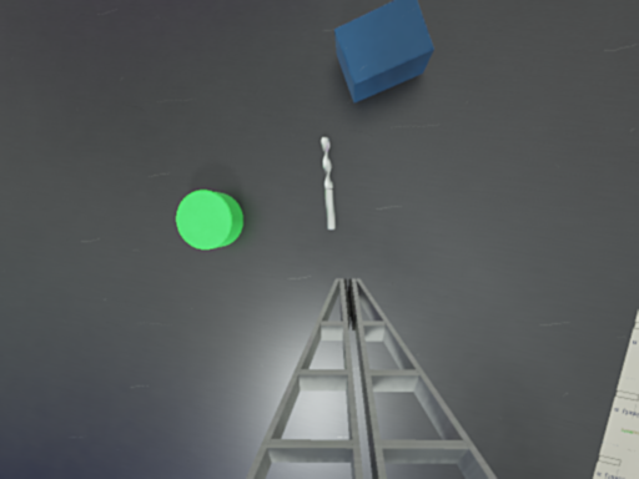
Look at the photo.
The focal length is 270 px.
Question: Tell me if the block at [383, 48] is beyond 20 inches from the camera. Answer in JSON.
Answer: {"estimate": false}

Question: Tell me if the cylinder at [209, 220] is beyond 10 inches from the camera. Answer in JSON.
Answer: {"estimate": false}

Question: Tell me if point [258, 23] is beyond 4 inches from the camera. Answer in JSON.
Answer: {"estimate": true}

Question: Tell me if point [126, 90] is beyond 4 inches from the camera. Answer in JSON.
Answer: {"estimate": true}

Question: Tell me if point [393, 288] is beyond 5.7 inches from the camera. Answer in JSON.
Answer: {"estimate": true}

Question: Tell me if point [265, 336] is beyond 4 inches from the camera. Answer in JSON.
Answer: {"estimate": true}

